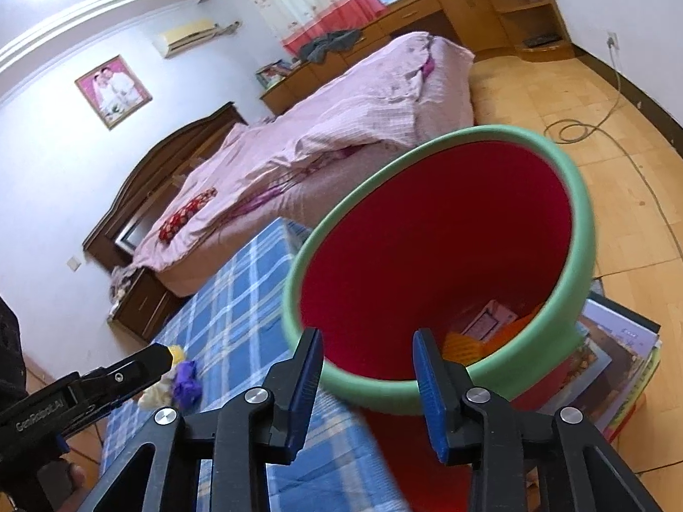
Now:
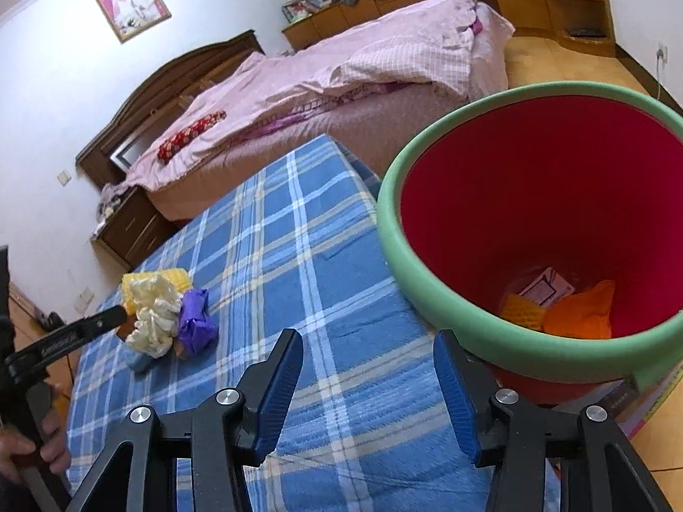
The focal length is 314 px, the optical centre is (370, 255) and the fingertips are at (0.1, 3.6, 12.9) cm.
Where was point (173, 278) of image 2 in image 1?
[172, 352]
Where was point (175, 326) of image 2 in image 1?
[171, 388]
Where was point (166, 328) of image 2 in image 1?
[165, 390]
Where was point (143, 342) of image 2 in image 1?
[151, 402]
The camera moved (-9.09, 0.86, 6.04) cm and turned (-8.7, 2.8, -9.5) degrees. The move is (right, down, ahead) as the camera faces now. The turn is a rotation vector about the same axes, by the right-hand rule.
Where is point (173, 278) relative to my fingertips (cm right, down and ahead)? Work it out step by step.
In image 1: (172, 352)
Lens distortion: too large to triangulate
Depth by eye ≈ 28.4 cm
Right of the camera ≈ -21.0 cm
Down from the camera ≈ 2.4 cm
Offset = (right, down, depth) − fingertips = (-21.0, 2.4, 28.4) − (0.1, 3.6, 12.9) = (-21.1, -1.2, 15.5) cm
If I closed now, would that point be between the fingertips? no
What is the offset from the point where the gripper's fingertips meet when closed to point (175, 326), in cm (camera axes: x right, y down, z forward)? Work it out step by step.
In image 1: (171, 388)
Lens distortion: too large to triangulate
Depth by eye ≈ 21.4 cm
Right of the camera ≈ -15.9 cm
Down from the camera ≈ 5.8 cm
Offset = (right, down, depth) − fingertips = (-15.9, 5.8, 21.4) − (0.1, 3.6, 12.9) = (-16.0, 2.2, 8.5) cm
If I closed now, would that point be between the fingertips? no
